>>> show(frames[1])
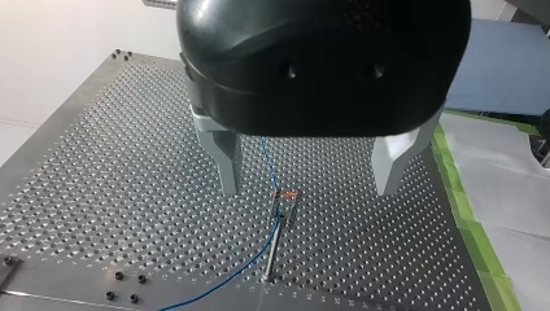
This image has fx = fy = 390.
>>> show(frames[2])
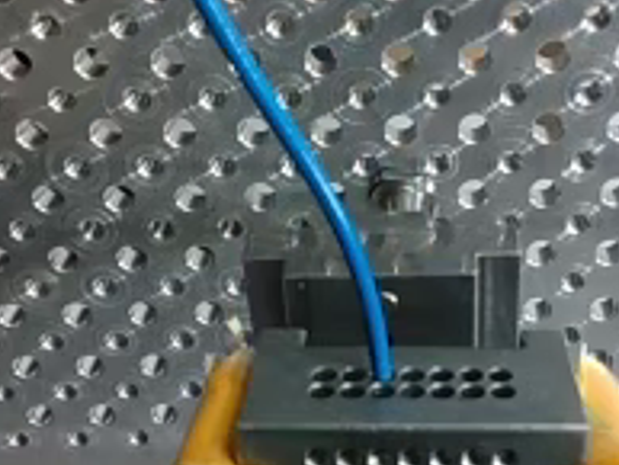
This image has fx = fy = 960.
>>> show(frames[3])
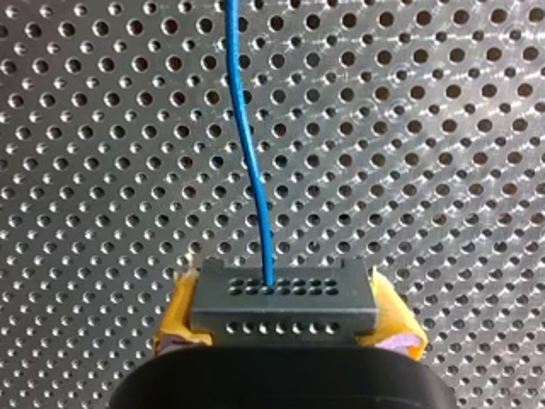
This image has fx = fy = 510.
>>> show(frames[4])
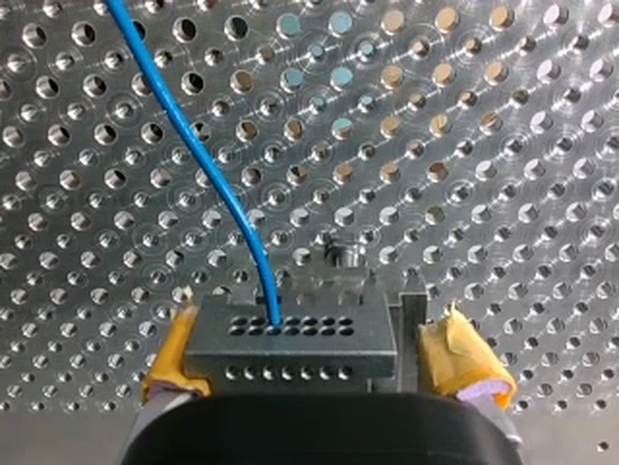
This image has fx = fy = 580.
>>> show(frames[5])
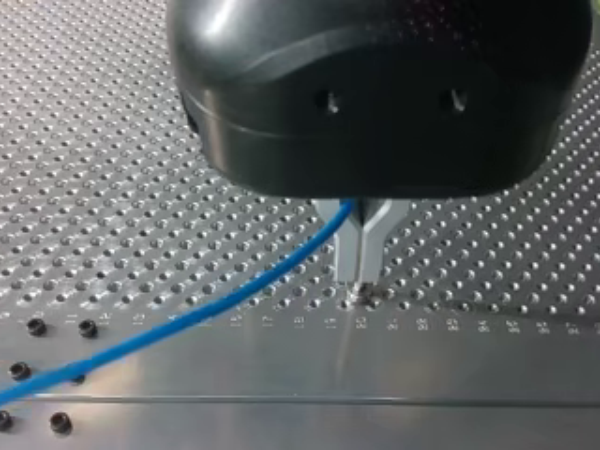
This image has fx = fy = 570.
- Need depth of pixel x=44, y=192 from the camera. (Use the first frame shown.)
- About 61.9 centimetres from the camera.
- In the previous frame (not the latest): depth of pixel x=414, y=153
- Around 24.8 centimetres.
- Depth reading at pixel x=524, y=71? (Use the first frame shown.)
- Approximately 119.3 centimetres.
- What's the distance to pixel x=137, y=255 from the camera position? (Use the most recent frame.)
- It's about 39.8 centimetres away.
